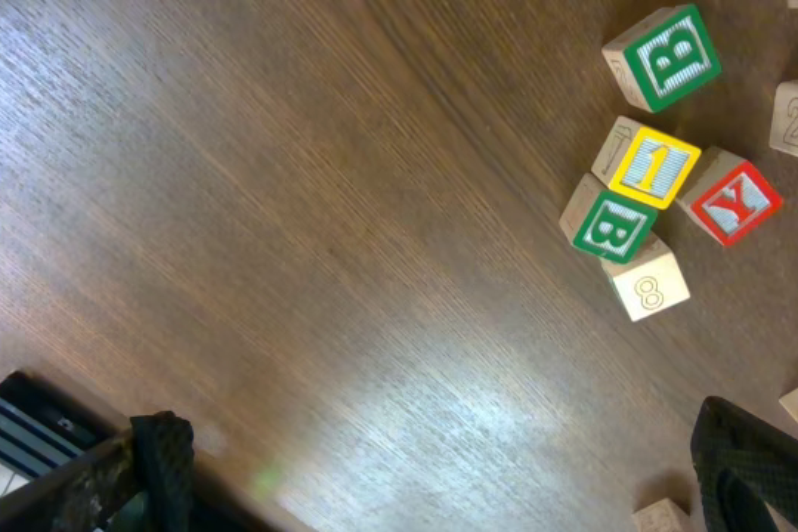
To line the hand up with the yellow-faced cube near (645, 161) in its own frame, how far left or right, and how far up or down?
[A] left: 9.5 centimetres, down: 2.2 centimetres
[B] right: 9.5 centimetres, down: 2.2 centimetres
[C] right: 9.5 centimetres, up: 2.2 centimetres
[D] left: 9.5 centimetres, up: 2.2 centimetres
C
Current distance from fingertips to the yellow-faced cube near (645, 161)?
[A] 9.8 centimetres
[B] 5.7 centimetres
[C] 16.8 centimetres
C
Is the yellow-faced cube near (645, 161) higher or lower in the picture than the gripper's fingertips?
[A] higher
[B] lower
A
